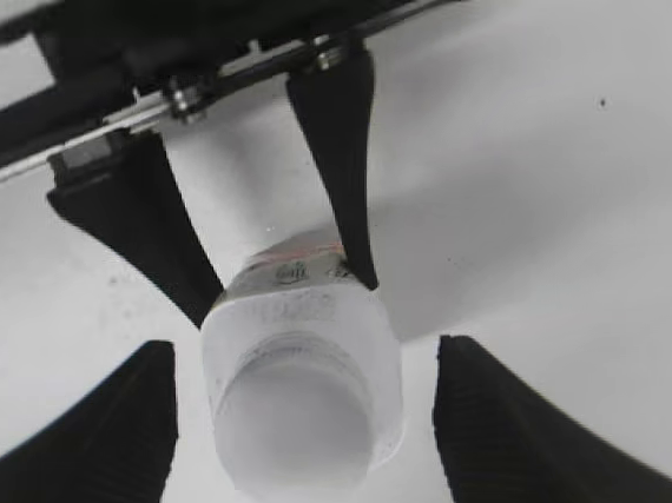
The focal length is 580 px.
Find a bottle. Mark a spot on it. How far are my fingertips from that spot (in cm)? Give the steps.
Where the fingertips would meet: at (307, 382), depth ≈ 12.1 cm
Bottle: at (303, 359), depth ≈ 13.7 cm
Forward = object depth - fingertip depth = 13.7 - 12.1 = 1.6 cm
Right of the fingertips ≈ -0.1 cm
Down from the fingertips ≈ -0.2 cm
Straight-line distance = √(forward² + right² + down²) = √(1.6² + (-0.1)² + (-0.2)²) = 1.6 cm
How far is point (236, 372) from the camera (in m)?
0.142
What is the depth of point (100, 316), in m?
0.268
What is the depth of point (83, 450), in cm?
7.9
